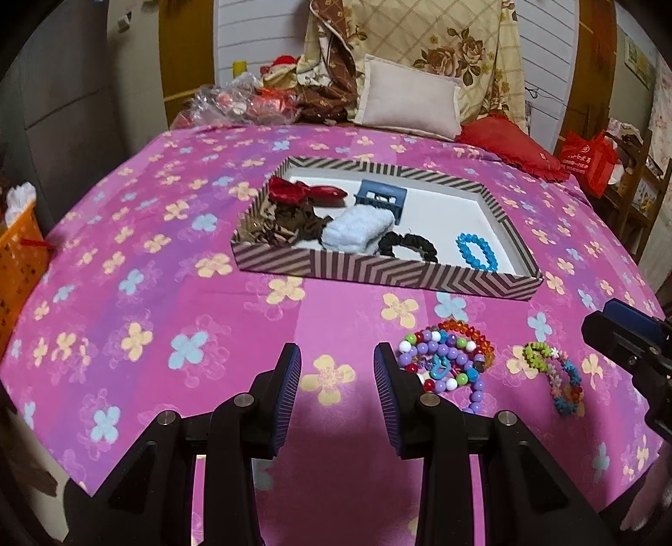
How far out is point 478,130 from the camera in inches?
29.38

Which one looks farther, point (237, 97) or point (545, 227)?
point (237, 97)

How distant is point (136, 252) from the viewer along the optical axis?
0.28 m

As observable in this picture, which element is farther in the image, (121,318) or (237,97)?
(237,97)

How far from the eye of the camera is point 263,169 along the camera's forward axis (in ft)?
1.47

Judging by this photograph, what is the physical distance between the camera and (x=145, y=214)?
34.4 cm

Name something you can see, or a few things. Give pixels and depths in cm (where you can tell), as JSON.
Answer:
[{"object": "small flower bracelet", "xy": [556, 378]}, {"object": "pink flowered bedspread", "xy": [137, 295], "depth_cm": 23.0}, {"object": "blue bracelet", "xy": [477, 251]}, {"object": "striped tray", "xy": [381, 271], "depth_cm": 23.9}]

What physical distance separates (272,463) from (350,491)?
5.5cm

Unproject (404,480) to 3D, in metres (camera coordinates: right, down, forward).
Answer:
(0.046, 0.138, 0.131)

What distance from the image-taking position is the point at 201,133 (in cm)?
65.5

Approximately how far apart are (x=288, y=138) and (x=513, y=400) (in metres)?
0.67

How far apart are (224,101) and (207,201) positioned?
722mm

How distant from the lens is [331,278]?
0.834ft

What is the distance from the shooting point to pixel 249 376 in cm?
18.4

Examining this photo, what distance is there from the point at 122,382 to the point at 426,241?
0.34m

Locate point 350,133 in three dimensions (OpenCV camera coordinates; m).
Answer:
(0.039, -0.376, 0.641)

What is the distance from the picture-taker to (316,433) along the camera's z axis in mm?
156

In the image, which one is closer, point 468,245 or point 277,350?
point 277,350
